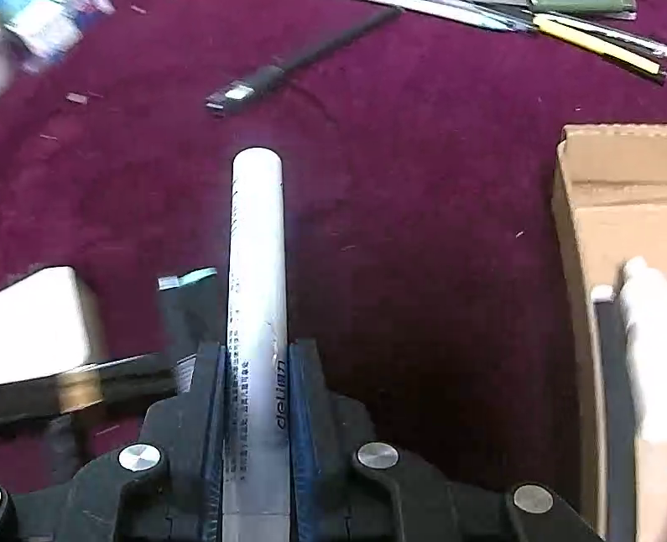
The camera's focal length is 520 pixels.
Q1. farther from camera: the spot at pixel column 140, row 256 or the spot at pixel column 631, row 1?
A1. the spot at pixel column 631, row 1

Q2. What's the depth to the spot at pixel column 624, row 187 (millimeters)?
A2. 189 millimeters

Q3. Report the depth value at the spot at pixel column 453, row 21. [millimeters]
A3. 292 millimeters

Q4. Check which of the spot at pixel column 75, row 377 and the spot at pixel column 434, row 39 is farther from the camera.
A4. the spot at pixel column 434, row 39

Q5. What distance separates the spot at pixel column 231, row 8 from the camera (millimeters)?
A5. 333 millimeters

